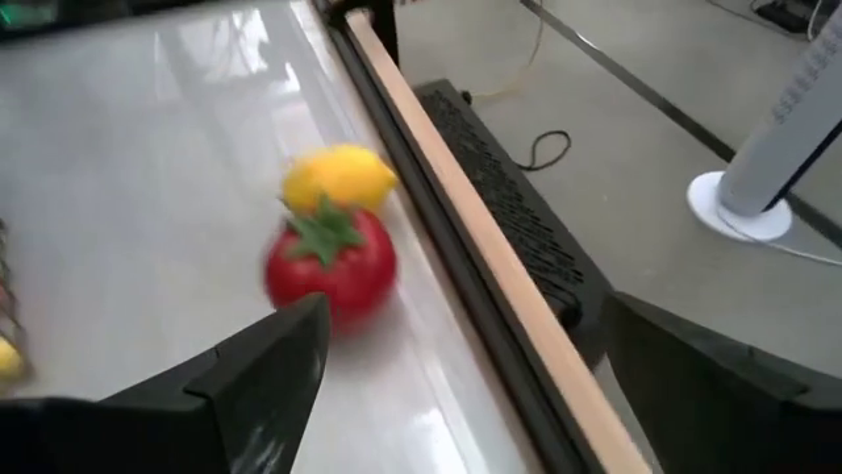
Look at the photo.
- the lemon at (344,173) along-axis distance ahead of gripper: 16.1 centimeters
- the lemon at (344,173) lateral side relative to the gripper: Left
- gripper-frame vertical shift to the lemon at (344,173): Up by 0.2 centimeters
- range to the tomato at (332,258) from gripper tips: 10.8 centimeters
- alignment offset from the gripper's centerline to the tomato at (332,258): Left by 5.5 centimeters, then down by 2.4 centimeters
